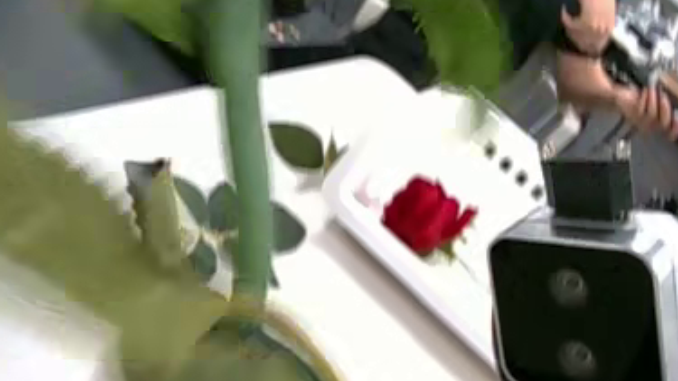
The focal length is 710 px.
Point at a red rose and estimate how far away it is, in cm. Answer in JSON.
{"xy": [423, 219], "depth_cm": 68.2}
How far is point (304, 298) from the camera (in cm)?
58.7
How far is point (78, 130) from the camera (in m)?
0.586
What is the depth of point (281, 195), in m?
0.679
